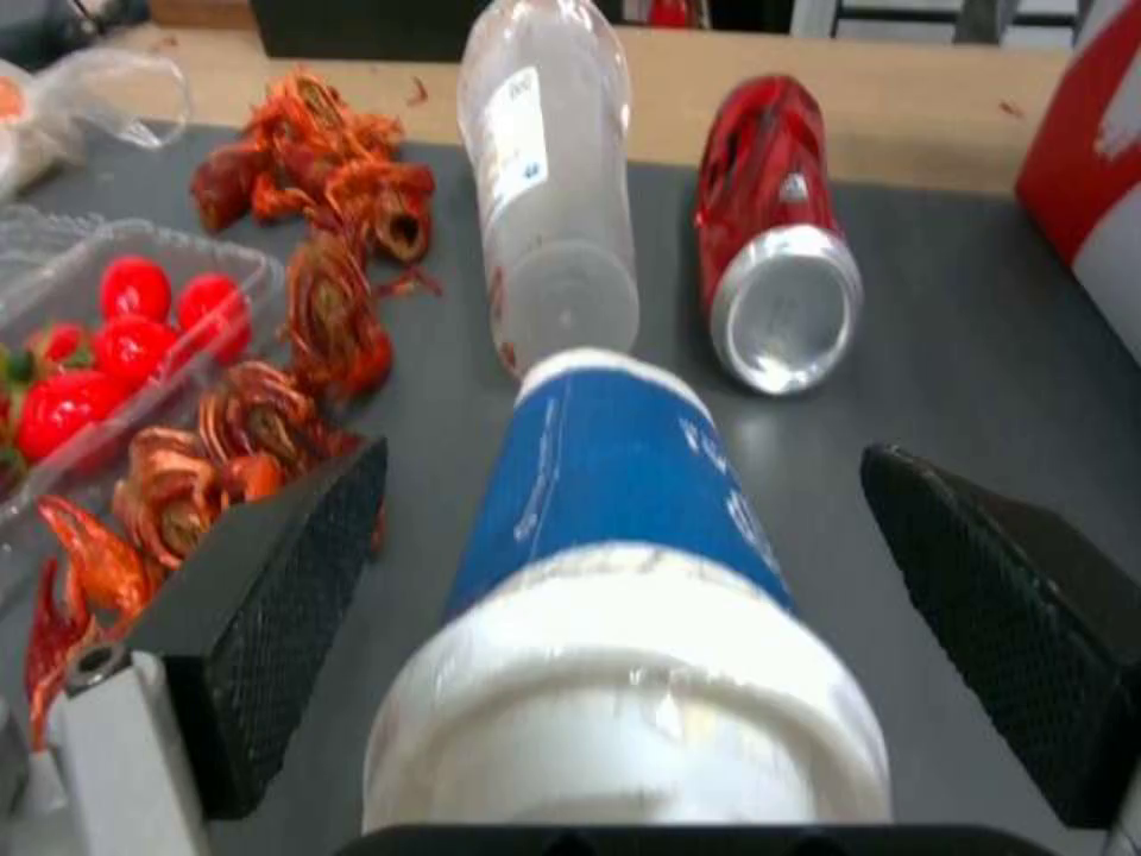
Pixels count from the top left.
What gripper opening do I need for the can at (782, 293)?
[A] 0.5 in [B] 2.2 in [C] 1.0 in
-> [B] 2.2 in
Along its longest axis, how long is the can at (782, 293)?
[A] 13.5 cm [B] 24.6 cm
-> [A] 13.5 cm
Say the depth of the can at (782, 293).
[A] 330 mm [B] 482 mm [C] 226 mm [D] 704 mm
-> [C] 226 mm
